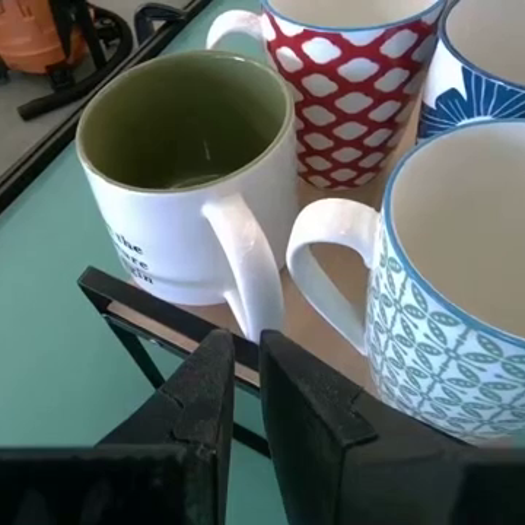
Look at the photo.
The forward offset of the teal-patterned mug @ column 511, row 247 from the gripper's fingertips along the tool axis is 6cm.
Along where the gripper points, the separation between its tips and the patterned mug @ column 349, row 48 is 11cm.
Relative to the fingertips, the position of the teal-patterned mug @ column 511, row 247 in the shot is higher.
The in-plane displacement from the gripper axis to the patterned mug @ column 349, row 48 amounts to 5cm to the right and 7cm up.
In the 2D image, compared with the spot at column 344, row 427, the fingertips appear higher.
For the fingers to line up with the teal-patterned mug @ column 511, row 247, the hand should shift 10cm to the right.
